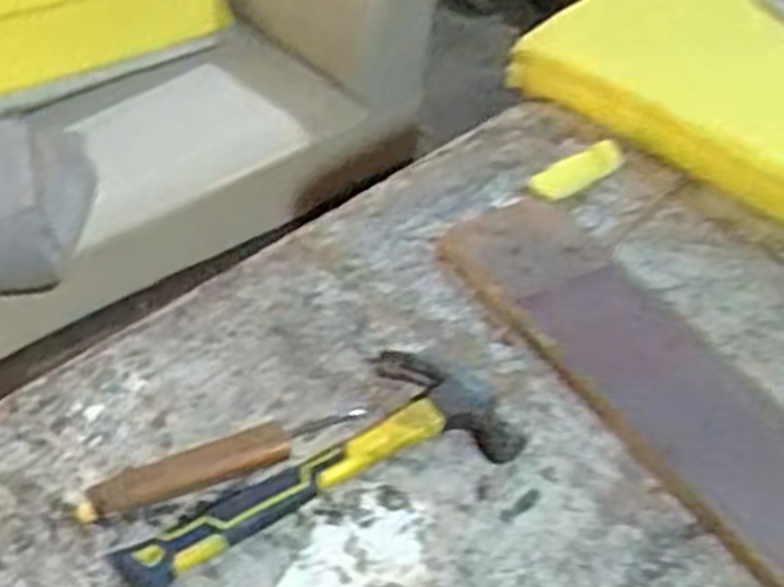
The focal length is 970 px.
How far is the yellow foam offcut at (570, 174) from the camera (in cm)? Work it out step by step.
Edge pixels: (532, 193), (621, 149)
Physical size: about 9.1 cm
Size in pixels = sqrt((621 - 532)^2 + (193 - 149)^2) = 99 px
Distance from the camera = focal length * physical size / size in pixels = 970 * 9.1 / 99 = 89.2 cm
